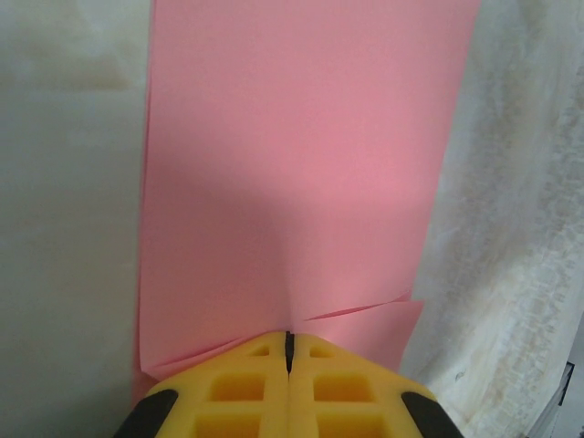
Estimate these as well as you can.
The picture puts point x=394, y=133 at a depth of 0.104 m.
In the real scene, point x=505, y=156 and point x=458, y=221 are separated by 0.045 m, point to point.
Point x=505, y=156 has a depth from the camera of 0.164 m.
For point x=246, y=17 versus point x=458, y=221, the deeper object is point x=458, y=221.
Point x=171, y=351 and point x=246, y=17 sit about 0.066 m from each other.
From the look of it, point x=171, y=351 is 0.073 m from the camera.
